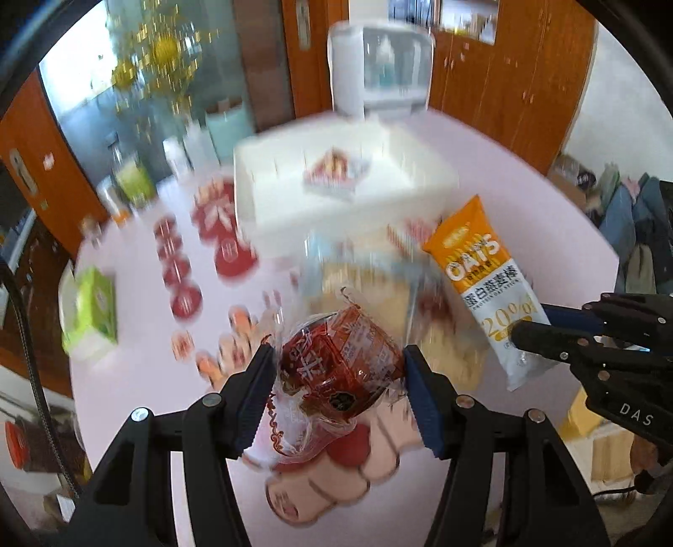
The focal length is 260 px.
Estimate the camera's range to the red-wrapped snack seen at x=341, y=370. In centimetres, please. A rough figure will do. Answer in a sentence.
The depth at the red-wrapped snack seen at x=341, y=370 is 10 cm.

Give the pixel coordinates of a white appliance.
x=381, y=72

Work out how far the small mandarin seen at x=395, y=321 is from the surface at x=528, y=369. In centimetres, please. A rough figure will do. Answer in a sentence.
I don't see the small mandarin anywhere in the frame.

